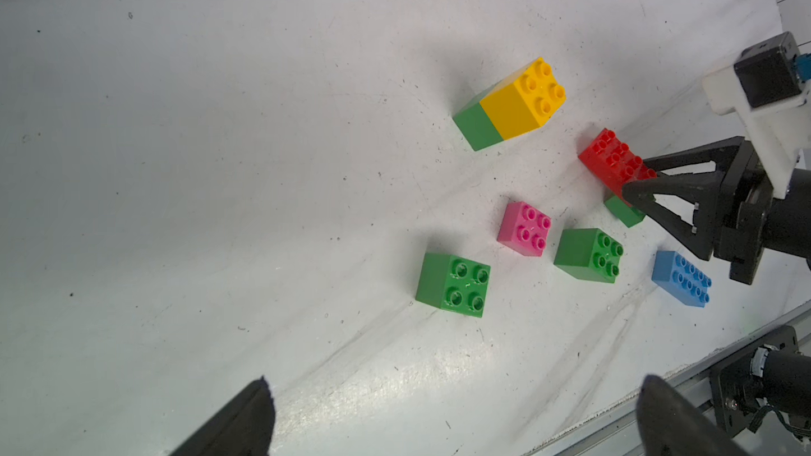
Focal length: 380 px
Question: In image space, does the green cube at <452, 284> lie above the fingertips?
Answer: Yes.

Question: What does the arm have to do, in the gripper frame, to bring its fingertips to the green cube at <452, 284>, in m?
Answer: 0.008 metres right, 0.071 metres down and 0.119 metres forward.

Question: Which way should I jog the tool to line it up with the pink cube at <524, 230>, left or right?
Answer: Right.

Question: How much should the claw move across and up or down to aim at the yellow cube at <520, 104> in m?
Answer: 0.050 metres right and 0.022 metres up.

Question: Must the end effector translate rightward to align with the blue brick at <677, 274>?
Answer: Yes.

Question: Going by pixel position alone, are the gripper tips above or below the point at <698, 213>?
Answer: Below.

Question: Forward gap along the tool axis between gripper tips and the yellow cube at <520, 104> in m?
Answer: 0.165 metres.

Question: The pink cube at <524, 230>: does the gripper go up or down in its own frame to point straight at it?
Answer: Down.

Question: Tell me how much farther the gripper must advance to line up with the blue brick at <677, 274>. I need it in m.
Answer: 0.229 metres.

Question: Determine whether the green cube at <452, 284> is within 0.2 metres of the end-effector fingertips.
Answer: Yes.

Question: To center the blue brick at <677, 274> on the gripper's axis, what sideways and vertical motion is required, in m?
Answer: 0.232 metres right and 0.157 metres down.

